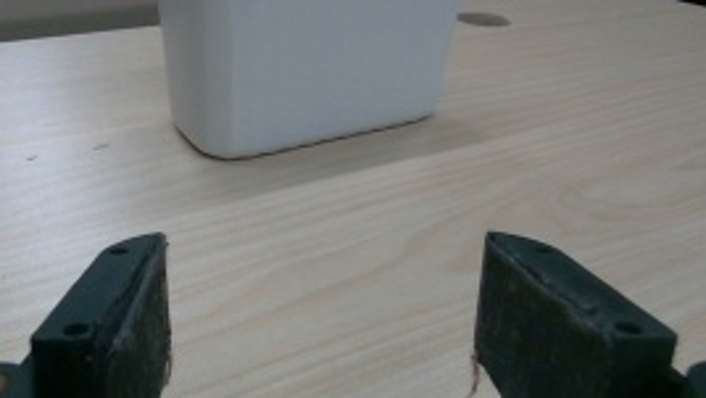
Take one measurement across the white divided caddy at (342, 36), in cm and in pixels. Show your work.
True span ~ 13.9 cm
Opposite edges: (164, 36), (449, 36)
Span in pixels = 449 - 164 = 285 px
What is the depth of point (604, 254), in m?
0.214
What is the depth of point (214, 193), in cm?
23.9
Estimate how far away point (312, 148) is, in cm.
27.8
